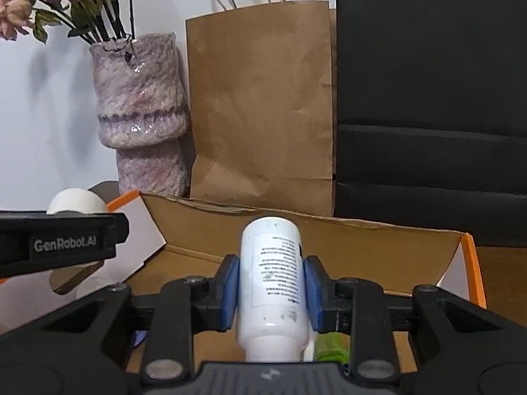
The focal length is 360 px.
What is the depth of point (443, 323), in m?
0.070
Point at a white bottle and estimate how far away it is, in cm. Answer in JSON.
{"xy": [271, 332], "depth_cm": 10.3}
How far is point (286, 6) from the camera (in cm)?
39.6
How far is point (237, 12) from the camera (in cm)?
42.2
